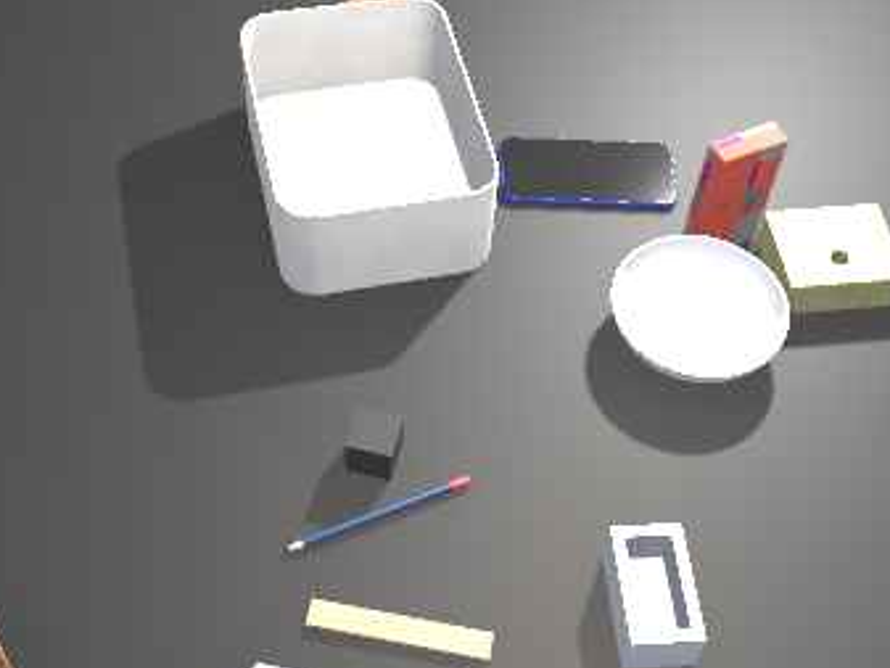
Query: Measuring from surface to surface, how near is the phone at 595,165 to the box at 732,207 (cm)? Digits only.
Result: 4
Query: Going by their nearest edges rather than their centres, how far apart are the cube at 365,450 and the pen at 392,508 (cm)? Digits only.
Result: 2
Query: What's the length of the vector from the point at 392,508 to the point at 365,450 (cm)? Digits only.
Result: 5
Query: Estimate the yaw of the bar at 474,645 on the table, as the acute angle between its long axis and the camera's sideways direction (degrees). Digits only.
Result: 10
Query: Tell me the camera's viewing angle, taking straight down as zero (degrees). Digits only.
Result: 36
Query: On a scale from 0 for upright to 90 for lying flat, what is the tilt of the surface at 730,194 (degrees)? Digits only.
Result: 0
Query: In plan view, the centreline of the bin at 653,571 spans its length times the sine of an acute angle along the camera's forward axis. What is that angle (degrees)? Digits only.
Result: 85
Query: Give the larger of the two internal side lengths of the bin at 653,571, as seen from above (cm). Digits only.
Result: 7
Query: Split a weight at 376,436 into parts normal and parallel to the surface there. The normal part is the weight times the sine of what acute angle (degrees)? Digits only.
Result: 89
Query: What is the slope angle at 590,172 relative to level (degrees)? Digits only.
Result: 0
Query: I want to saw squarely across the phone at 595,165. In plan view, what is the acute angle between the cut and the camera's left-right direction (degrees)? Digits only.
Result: 86
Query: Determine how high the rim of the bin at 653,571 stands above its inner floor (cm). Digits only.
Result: 3
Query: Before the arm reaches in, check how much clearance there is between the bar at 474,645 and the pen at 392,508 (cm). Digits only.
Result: 4
